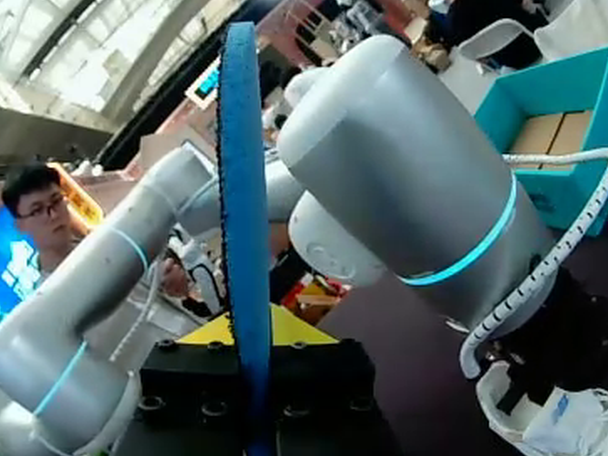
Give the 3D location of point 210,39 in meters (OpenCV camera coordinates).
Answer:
(-1.902, -3.914, 6.418)

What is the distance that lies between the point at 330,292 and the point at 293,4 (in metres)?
6.126

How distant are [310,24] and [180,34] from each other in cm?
268.4

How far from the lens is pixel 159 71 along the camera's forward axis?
21.624ft

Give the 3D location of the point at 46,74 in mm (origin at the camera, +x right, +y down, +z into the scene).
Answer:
(-4641, -2660, 4676)

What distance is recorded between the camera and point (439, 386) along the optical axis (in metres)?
0.515

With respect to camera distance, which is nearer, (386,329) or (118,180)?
(386,329)

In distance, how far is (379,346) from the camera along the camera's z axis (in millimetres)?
716

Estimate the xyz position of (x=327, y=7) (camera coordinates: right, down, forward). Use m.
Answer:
(0.576, -4.244, 5.921)

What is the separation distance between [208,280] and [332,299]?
4.658ft

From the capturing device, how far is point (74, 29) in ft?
15.002

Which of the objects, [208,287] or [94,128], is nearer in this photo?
[208,287]

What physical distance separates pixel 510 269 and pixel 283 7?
7.361 meters

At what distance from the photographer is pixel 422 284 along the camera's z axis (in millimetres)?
182

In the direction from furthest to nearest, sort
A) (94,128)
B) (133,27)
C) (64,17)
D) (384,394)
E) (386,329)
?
(94,128), (133,27), (64,17), (386,329), (384,394)

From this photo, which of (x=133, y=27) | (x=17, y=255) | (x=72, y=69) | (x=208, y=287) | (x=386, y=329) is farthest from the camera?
(x=133, y=27)

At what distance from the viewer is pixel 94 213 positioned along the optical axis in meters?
4.227

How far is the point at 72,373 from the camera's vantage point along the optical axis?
0.945 feet

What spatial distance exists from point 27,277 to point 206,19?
270.54 inches

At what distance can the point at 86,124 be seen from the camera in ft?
18.878

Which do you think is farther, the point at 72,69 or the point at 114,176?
the point at 114,176

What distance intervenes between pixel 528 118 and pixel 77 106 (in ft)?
24.048

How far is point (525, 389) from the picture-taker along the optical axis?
0.231 meters
